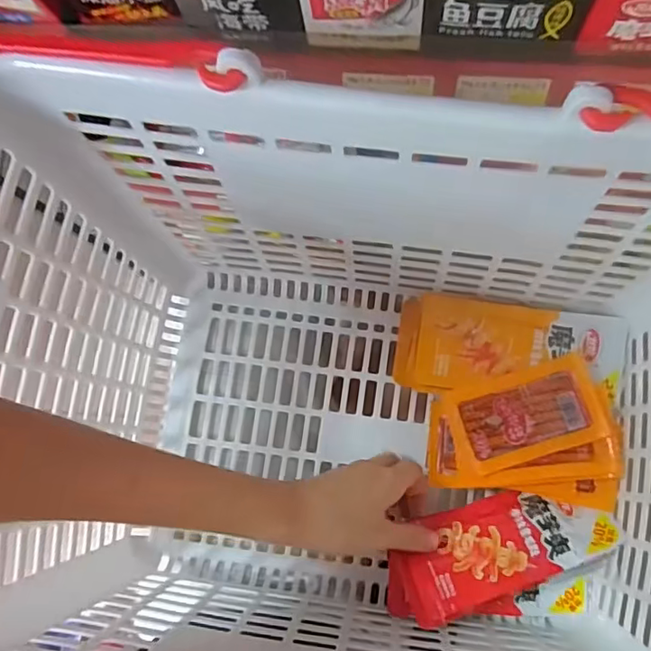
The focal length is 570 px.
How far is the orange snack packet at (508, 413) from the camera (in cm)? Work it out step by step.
Opposite edges: (428, 454), (606, 394)
True size ≈ 13.9 cm
Size in the image = √((606 - 428)² + (454 - 394)²) = 188 px
Depth = focal length × true size / size in the image = 570 × 13.9 / 188 = 42.1 cm
